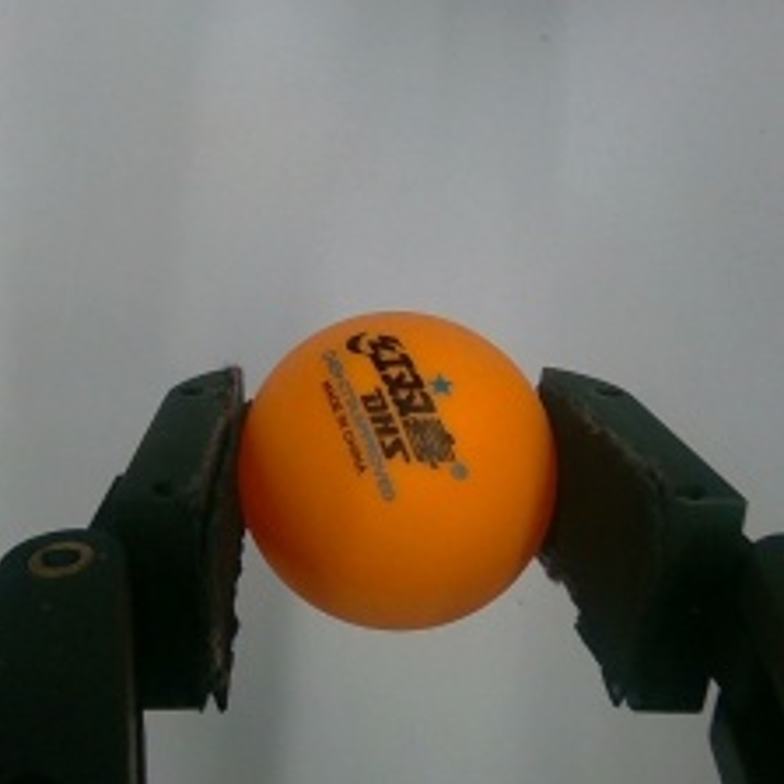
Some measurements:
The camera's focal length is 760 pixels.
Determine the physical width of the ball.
3.2 centimetres

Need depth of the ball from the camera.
6.8 centimetres

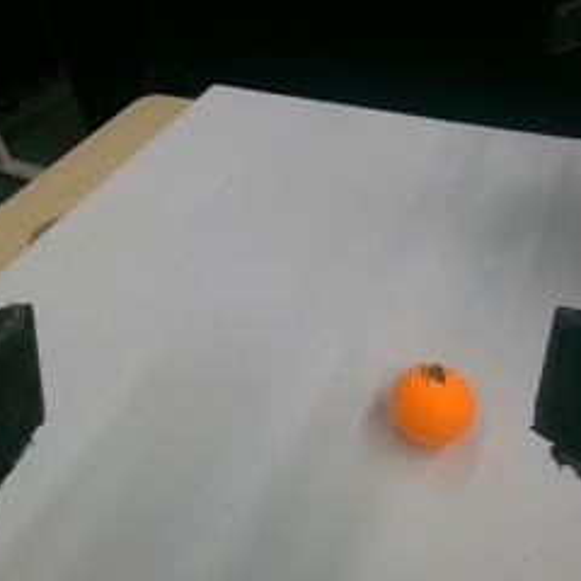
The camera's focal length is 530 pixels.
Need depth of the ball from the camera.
24.5 centimetres

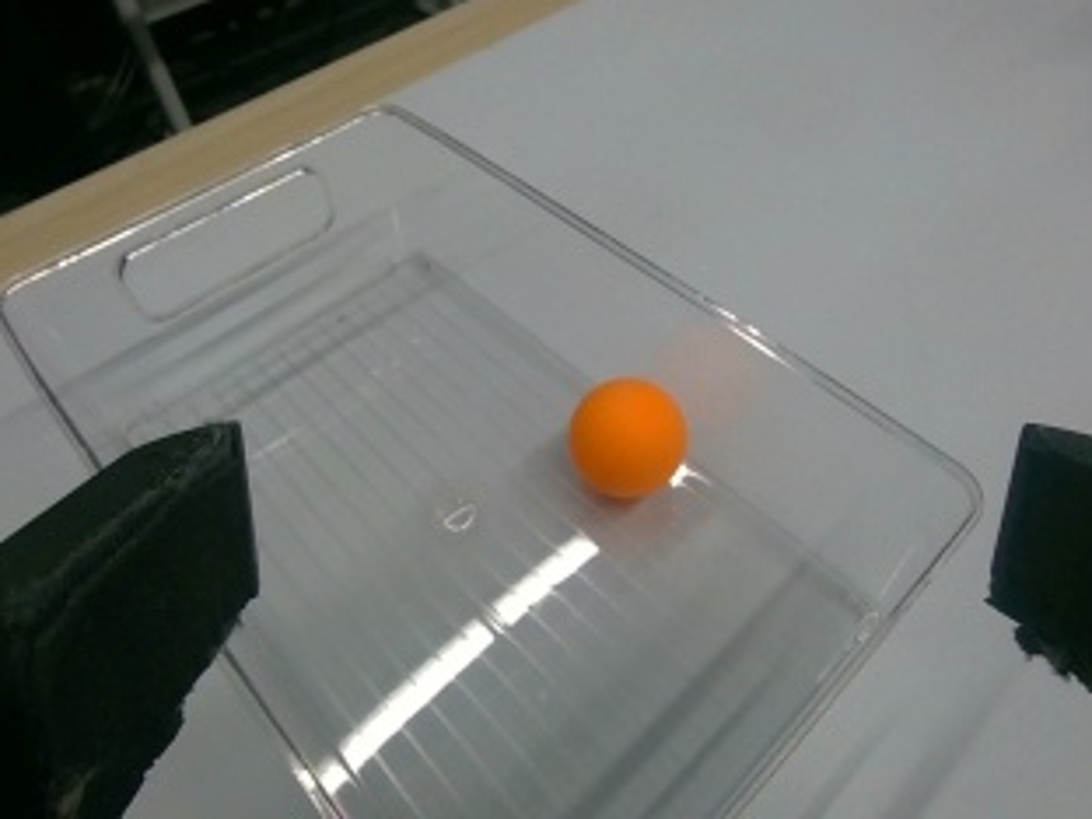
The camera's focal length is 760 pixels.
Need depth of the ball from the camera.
24.6 centimetres

